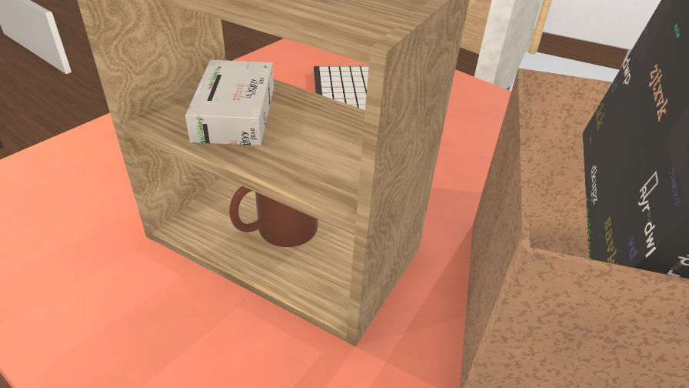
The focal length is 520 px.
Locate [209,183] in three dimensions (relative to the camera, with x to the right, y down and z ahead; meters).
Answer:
(-0.177, -0.014, 0.680)

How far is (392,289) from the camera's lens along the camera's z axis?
58.2 centimetres

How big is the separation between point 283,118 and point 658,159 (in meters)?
0.34

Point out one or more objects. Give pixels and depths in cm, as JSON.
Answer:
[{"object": "box", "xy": [231, 103], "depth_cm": 49.4}]

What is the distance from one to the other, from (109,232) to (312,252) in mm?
249

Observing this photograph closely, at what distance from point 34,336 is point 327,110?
1.221 feet

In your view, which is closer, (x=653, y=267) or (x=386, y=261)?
(x=653, y=267)

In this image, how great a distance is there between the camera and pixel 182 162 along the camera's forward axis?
0.62 meters

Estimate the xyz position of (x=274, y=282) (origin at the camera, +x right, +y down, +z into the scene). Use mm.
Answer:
(-77, 96, 568)

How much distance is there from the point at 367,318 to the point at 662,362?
0.26 metres

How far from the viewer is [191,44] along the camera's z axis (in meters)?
0.56

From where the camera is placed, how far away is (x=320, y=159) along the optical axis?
1.592ft

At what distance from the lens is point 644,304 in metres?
0.34

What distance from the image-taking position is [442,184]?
0.73 m

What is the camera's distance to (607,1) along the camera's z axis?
5.942 feet

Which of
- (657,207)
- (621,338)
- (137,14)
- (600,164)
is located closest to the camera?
(657,207)

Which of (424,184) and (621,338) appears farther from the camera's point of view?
(424,184)

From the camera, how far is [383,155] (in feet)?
1.26
